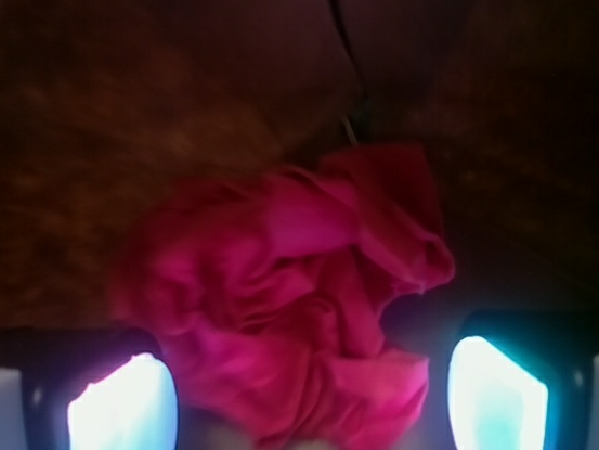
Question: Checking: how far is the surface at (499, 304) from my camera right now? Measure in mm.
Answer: about 84 millimeters

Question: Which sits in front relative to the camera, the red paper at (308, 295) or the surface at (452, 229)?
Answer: the red paper at (308, 295)

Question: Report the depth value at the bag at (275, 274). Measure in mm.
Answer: about 61 millimeters

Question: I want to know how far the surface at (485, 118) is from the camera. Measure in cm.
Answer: about 8.1 centimeters

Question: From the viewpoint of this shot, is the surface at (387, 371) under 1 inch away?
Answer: no

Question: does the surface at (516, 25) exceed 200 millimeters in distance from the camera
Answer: no

